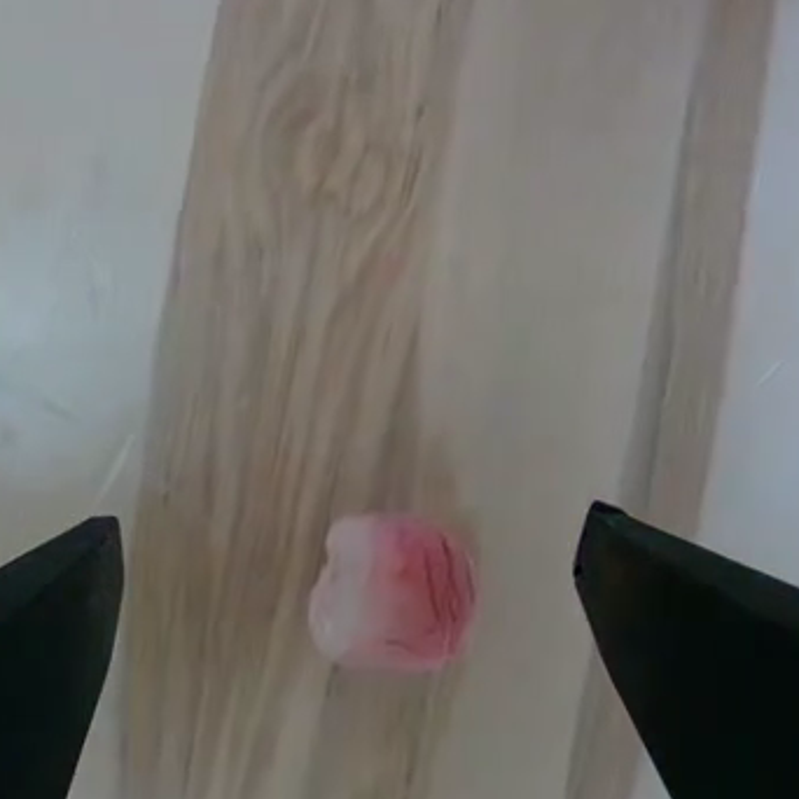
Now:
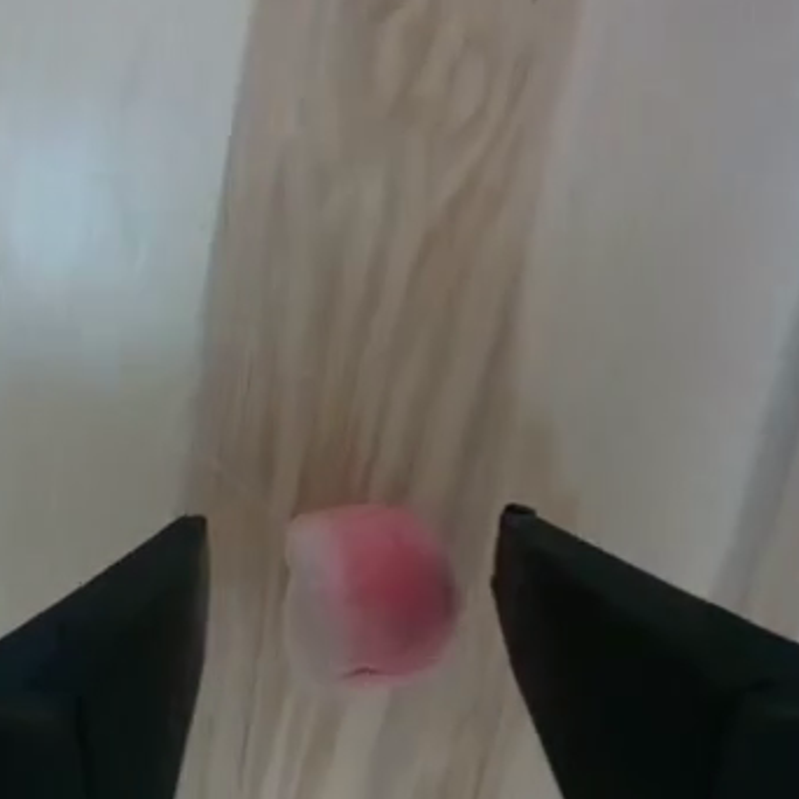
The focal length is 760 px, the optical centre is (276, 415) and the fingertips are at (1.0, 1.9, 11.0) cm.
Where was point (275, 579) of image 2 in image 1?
[215, 590]
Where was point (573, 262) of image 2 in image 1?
[462, 319]
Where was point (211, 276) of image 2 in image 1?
[163, 323]
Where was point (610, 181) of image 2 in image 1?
[487, 256]
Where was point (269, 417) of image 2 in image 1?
[211, 441]
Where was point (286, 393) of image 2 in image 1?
[226, 421]
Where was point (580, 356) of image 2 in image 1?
[472, 396]
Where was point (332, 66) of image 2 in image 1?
[261, 163]
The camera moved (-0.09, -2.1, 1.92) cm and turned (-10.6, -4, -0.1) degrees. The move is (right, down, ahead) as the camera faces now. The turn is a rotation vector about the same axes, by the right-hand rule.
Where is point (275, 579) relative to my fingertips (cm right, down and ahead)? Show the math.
Match in image 1: (215, 590)
Lens distortion: small
With the camera's turn undone = (215, 590) rotated by (10.6, 4, 0.1) degrees = (269, 446)
Shift in y = 446 - 579 = -133 px
Pixels from centre = 446 - 415 = 31 px
Depth = (focal length * move down - pixels from centre * move ahead) / shift = (760 * (-2.1) - 31 * 1.92) / (-133) = (-1596 - 59.52) / (-133) = -1655.52 / (-133) = 12.4 cm
Right of the camera = (x - centre x) * depth / focal length = (275 - 276) * 12.4 / 760 = 0.0 cm
Down from the camera = (y - centre y) * depth / focal length = (579 - 415) * 12.4 / 760 = 2.7 cm
From the fingertips = (right, down, depth) - fingertips = (0.0, 2.7, 12.4) - (1.0, 1.9, 11.0) = (-1.0, 0.8, 1.4) cm
Between the fingers? maybe
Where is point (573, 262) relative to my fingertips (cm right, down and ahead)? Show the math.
Match in image 1: (462, 319)
Lens distortion: small
With the camera's turn undone = (462, 319) rotated by (10.6, 4, 0.1) degrees = (529, 168)
Shift in y = 168 - 262 = -94 px
Pixels from centre = 168 - 415 = -247 px
Depth = (focal length * move down - pixels from centre * move ahead) / shift = (760 * (-2.1) - (-247) * 1.92) / (-94) = (-1596 - (-474.24)) / (-94) = -1121.76 / (-94) = 11.9 cm
Right of the camera = (x - centre x) * depth / focal length = (573 - 276) * 11.9 / 760 = 4.7 cm
Down from the camera = (y - centre y) * depth / focal length = (262 - 415) * 11.9 / 760 = -2.4 cm
From the fingertips = (right, down, depth) - fingertips = (4.7, -2.4, 11.9) - (1.0, 1.9, 11.0) = (3.7, -4.3, 0.9) cm
Between the fingers? no
